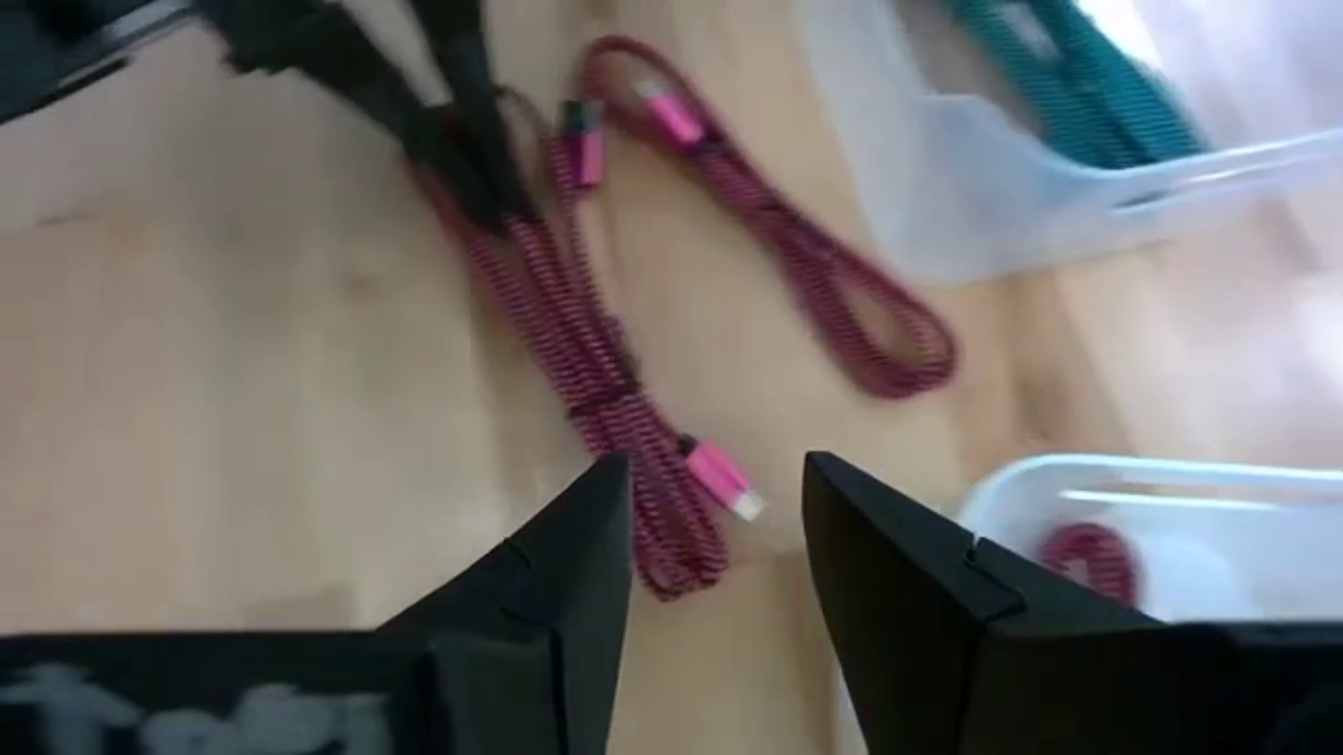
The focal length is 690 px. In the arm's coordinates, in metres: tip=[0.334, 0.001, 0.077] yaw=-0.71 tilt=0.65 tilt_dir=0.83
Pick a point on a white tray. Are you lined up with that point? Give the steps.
White tray: at (1136, 523)
Going straight down, the gripper lands at: (700, 529)
Gap right in the picture ≈ 0.125 m
Gap up in the picture ≈ 0.002 m
Picture right, in the arm's axes = (cos(yaw), sin(yaw)) = (cos(-0.71), sin(-0.71)) = (0.758, -0.652)
Picture up, in the arm's axes = (-sin(yaw), cos(yaw)) = (0.652, 0.758)
Move = gap right × picture right + gap up × picture up = 0.125 × (0.758, -0.652) + 0.002 × (0.652, 0.758) = (0.096, -0.080) m
Target = tip + move = (0.334, 0.001) + (0.096, -0.080) = (0.430, -0.079) m
Distance to move = √(0.096² + (-0.080)²) = 0.125 m
Lined up (within 0.02 m)? 0.125 ≥ 0.02, so no
